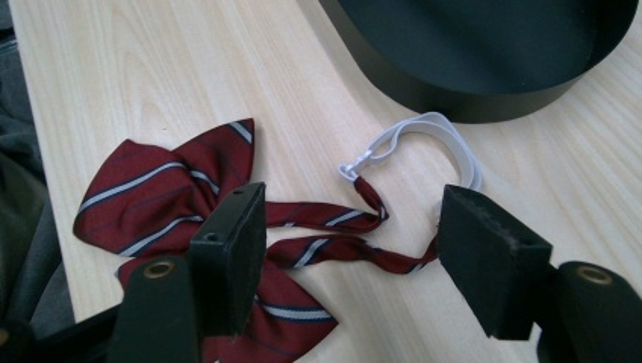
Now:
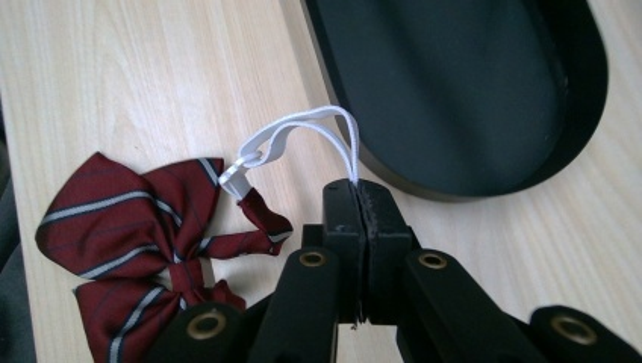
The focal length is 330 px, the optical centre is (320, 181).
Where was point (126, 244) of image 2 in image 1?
[164, 217]
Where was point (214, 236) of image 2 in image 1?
hidden
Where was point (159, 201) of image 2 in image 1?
[194, 171]
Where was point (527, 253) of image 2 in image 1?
[599, 161]
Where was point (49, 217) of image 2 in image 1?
[85, 204]
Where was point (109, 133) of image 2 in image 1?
[137, 122]
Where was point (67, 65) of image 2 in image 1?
[91, 69]
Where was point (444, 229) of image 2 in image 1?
[499, 151]
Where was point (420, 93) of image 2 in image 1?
[438, 27]
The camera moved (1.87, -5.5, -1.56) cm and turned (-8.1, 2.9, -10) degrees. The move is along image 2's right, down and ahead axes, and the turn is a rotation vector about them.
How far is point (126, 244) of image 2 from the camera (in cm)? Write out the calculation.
Same point in image 1: (164, 217)
Lens distortion: small
Without the rotation = (164, 217) rotated by (8.1, -2.9, 10) degrees = (143, 141)
Shift in y = 141 - 244 = -103 px
Pixels from centre = 141 - 181 = -40 px
Depth = (focal length * move down - pixels from centre * move ahead) / shift = (330 * (-5.5) - (-40) * (-1.56)) / (-103) = (-1815 - 62.4) / (-103) = -1877.4 / (-103) = 18.2 cm
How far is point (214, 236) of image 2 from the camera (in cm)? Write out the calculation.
Same point in image 1: hidden, so can't triangulate
Depth by eye ~ 19.0 cm
